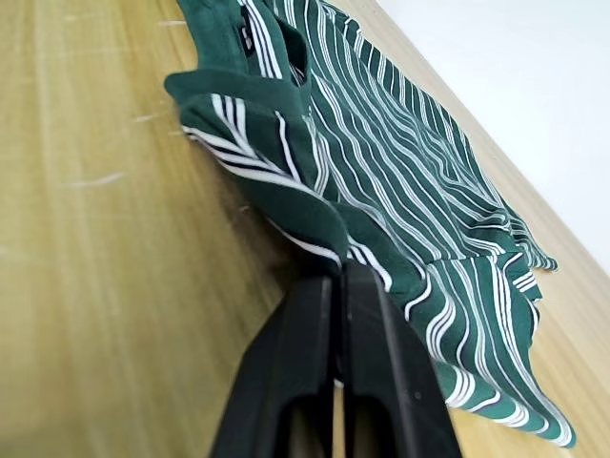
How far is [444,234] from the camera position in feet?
0.721

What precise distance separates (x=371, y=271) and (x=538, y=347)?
24.0cm

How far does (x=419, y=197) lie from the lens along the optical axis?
0.232m

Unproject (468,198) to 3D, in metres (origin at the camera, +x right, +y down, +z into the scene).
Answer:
(0.149, -0.042, 0.270)

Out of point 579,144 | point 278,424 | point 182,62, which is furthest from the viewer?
point 579,144

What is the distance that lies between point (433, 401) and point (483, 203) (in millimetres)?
278

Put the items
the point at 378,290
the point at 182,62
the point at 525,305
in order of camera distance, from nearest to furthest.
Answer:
the point at 378,290 < the point at 182,62 < the point at 525,305

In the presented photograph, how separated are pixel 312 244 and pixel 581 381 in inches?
12.56

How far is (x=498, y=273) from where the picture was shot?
21.6 cm

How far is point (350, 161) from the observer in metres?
0.196

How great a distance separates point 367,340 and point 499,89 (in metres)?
0.661

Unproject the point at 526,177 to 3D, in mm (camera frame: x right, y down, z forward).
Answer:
(415, -125, 552)

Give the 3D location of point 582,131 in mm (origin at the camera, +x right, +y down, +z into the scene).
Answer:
(477, -196, 496)

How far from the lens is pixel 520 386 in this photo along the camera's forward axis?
176mm

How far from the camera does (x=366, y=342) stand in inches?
2.46

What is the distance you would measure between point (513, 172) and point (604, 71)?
201 millimetres

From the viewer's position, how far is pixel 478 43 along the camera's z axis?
21.06 inches

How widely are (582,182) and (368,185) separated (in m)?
0.561

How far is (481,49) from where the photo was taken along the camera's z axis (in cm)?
53.5

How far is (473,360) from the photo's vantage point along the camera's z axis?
164 millimetres

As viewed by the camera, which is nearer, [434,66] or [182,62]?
[182,62]

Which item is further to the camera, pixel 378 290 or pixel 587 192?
pixel 587 192

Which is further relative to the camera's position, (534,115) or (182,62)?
(534,115)
